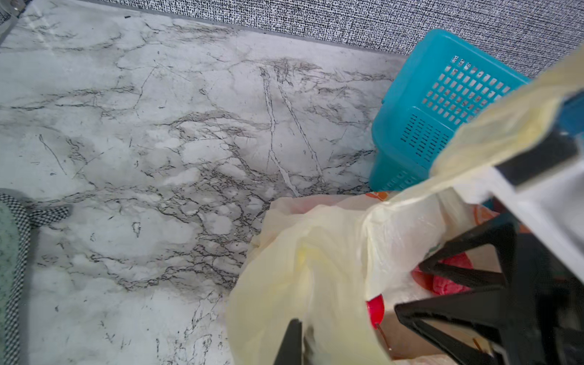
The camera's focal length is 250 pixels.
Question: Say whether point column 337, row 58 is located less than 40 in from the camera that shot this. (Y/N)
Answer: Y

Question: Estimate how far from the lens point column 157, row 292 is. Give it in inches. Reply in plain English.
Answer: The camera is separated from point column 157, row 292 by 9.2 in.

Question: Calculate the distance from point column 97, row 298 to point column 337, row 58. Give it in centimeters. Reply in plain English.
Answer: The distance from point column 97, row 298 to point column 337, row 58 is 44.9 cm.

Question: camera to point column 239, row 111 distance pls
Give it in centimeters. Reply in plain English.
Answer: Seen from the camera, point column 239, row 111 lies at a depth of 34.6 cm.

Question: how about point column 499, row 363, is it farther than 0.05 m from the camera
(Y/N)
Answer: Y

